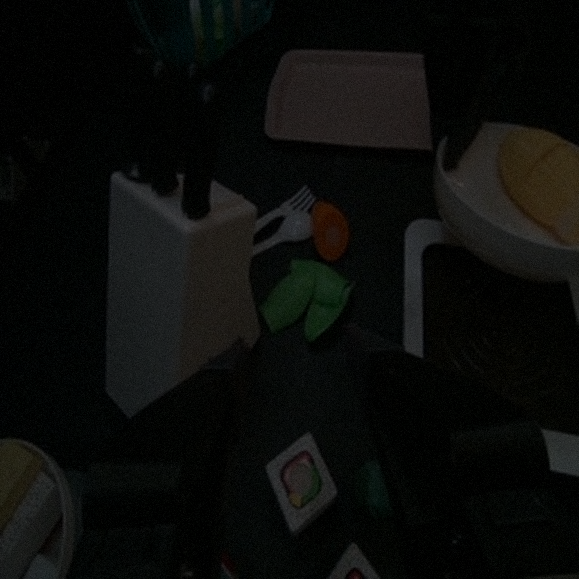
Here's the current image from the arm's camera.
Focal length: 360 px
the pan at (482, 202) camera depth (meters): 0.267
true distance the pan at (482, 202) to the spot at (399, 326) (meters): 0.096
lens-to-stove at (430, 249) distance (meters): 0.312
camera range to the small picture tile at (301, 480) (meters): 0.217
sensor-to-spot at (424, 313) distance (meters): 0.285
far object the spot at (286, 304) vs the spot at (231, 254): spot at (286, 304)
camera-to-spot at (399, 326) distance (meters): 0.296
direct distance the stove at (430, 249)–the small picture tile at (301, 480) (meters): 0.189
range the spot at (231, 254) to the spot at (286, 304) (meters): 0.092
